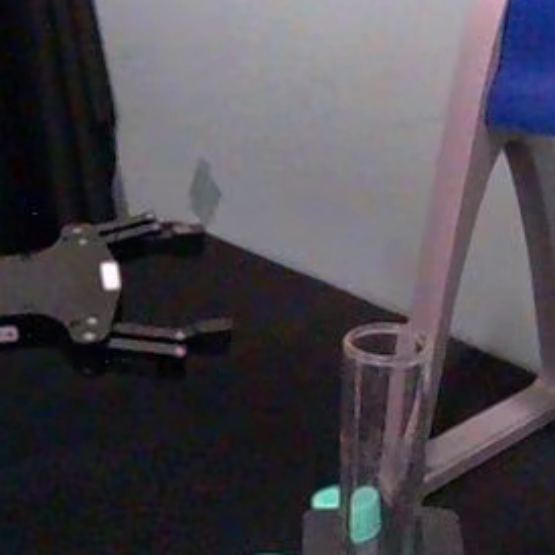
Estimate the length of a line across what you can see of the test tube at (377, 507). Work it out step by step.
True span ≈ 1.3 cm
Edge pixels: (341, 507), (418, 507)
Apparent span = 418 - 341 = 77 px
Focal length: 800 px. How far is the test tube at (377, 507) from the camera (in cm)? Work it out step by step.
Distance = focal length × true span / apparent span = 800 × 1.3 / 77 = 13.5 cm
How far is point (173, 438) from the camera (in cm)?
50.9
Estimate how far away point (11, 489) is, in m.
0.464
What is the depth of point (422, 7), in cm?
57.2
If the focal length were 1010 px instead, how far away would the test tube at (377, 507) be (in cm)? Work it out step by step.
Distance = focal length × true span / apparent span = 1010 × 1.3 / 77 = 17.1 cm
